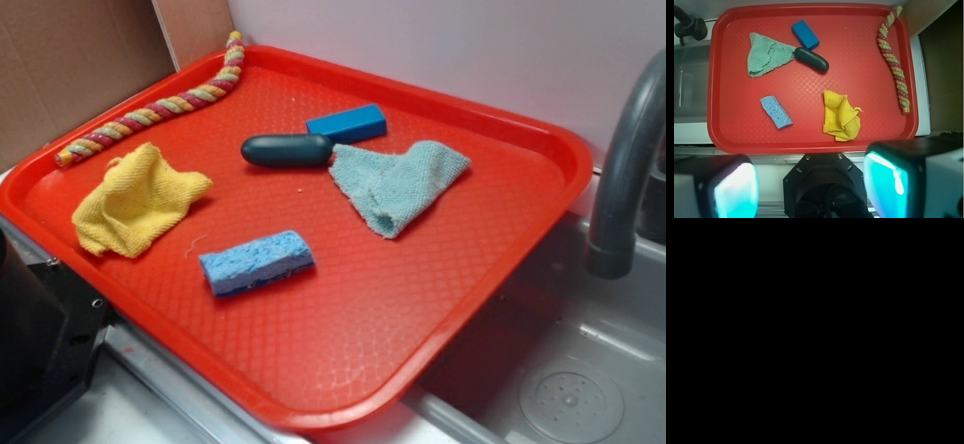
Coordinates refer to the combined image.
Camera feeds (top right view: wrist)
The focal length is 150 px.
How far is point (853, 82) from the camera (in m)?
0.305
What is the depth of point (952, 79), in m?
0.249
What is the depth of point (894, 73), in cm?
30.5
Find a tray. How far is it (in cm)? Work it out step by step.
Location: (728, 136)
Edges: (708, 80), (913, 76)
Apparent size = sqrt((913 - 708)**2 + (80 - 76)**2) = 205 px
True size ~ 41.5 cm
Distance = focal length * true size / apparent size = 150 * 41.5 / 205 = 30.4 cm
